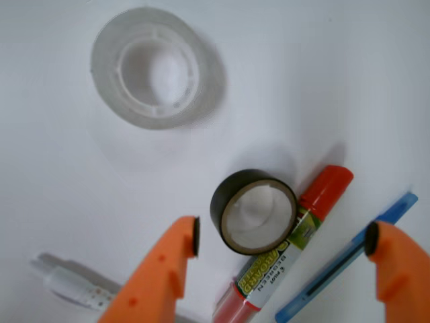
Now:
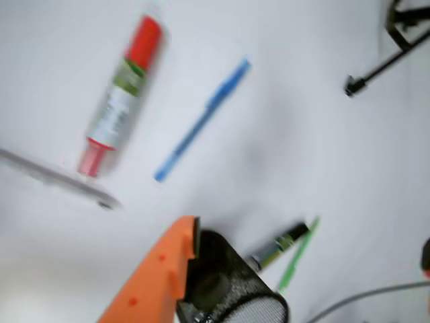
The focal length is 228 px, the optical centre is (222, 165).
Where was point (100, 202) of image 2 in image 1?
out of view
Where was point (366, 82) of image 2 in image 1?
out of view
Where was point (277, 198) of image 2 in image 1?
out of view
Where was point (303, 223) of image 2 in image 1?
out of view
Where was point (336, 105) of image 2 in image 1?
out of view
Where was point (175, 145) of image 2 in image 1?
[309, 285]
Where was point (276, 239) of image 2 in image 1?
out of view
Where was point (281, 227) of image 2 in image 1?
out of view
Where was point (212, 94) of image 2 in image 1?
[364, 229]
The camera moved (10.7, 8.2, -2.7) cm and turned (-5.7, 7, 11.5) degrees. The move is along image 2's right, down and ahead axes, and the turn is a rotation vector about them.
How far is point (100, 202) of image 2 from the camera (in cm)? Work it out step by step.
Same point in image 1: out of view, so can't triangulate
Estimated depth ≈ 19.5 cm
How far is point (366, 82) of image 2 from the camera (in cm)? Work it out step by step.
Same point in image 1: out of view, so can't triangulate
Estimated depth ≈ 31.2 cm
